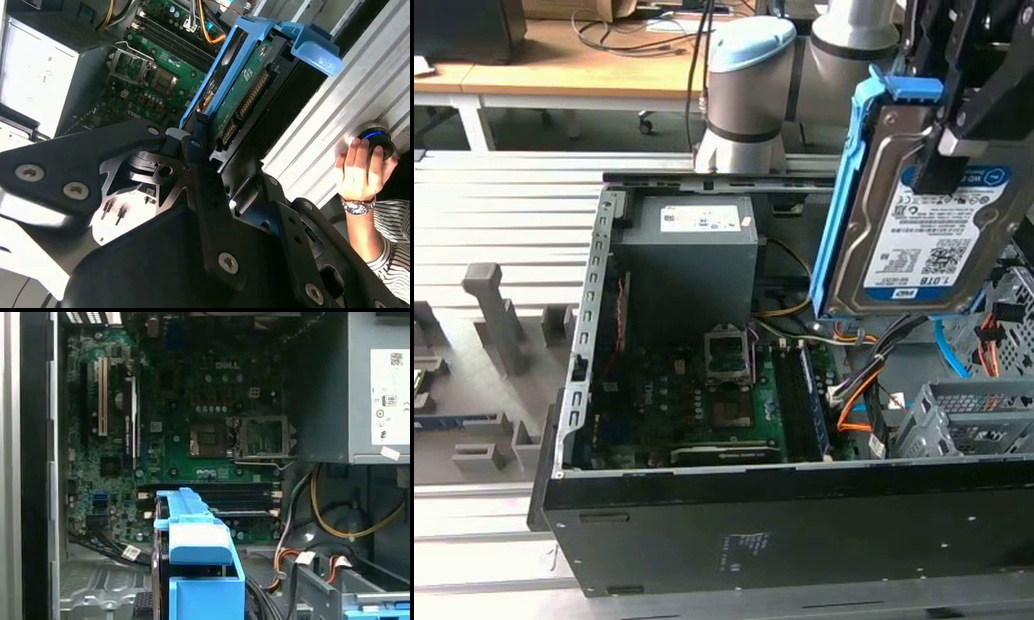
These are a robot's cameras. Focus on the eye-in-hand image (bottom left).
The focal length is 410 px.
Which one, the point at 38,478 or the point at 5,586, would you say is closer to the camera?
the point at 38,478

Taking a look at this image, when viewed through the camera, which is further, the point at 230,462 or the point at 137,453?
the point at 230,462

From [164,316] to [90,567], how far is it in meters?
0.27

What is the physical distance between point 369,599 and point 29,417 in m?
0.30

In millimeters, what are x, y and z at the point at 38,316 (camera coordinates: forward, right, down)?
(292, -123, -111)

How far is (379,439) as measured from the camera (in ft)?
1.15

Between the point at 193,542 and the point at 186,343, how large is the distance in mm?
385

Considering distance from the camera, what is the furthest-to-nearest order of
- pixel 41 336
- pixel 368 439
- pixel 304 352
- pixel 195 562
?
pixel 304 352 → pixel 368 439 → pixel 41 336 → pixel 195 562

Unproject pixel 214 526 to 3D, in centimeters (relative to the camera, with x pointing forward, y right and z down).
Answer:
(12.6, 0.3, 1.8)

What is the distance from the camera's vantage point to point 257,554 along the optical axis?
19.14 inches

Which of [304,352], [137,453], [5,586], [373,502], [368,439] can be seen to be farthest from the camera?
[373,502]

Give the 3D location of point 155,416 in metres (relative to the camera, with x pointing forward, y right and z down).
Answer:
(0.463, -0.056, -0.056)

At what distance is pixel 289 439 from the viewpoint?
0.46 meters

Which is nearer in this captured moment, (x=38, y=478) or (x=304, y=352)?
(x=38, y=478)

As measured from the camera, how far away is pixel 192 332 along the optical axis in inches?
18.10

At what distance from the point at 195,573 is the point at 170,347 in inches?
15.07

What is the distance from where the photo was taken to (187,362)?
465 mm

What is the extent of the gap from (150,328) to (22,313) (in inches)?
6.53

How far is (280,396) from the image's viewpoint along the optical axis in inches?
18.78

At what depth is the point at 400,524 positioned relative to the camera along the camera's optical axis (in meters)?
0.44

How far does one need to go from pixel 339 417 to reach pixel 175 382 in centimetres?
18.8

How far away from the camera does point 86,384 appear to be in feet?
1.46

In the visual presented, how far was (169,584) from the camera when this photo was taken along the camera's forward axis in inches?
4.35
